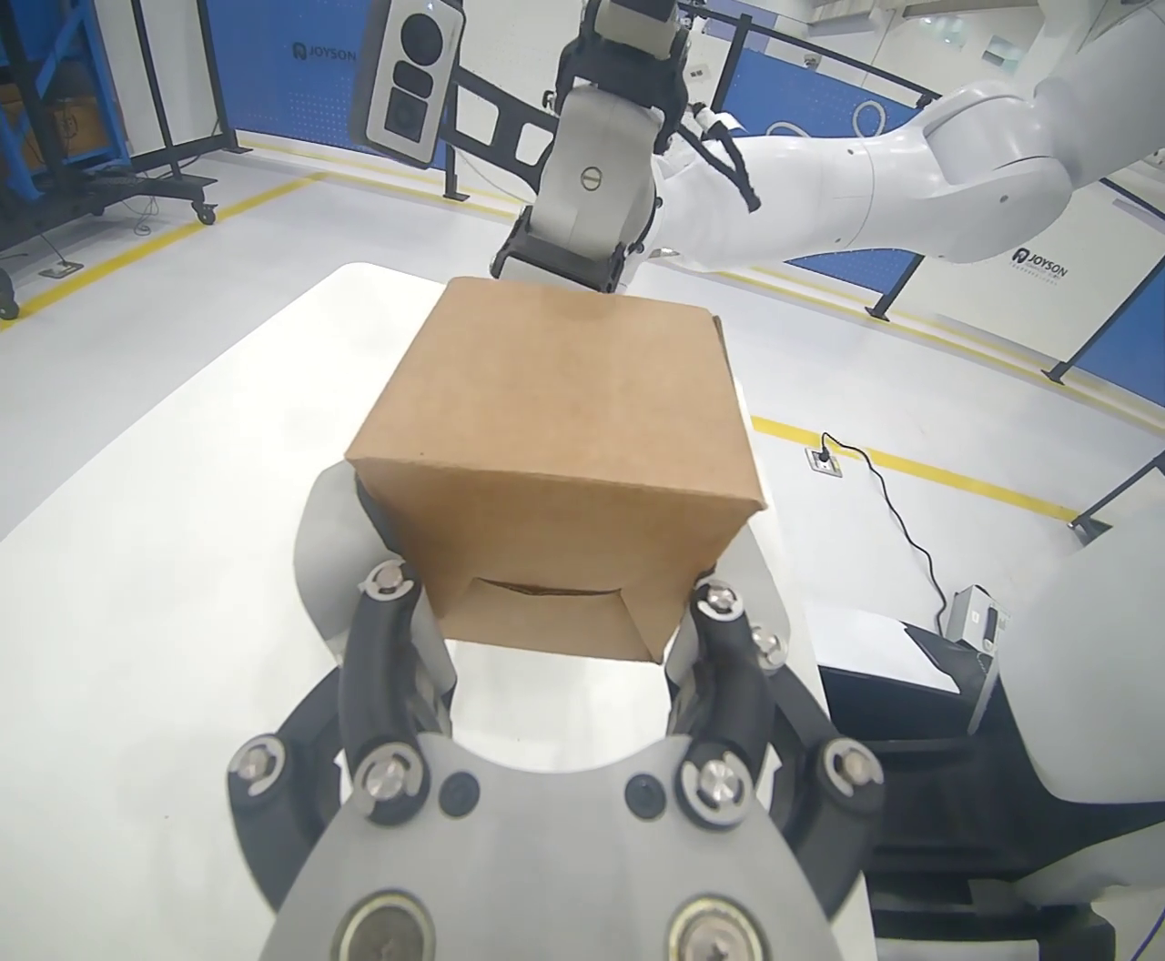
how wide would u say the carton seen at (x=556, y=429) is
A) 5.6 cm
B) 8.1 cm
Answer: B
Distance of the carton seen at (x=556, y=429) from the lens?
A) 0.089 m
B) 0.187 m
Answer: A
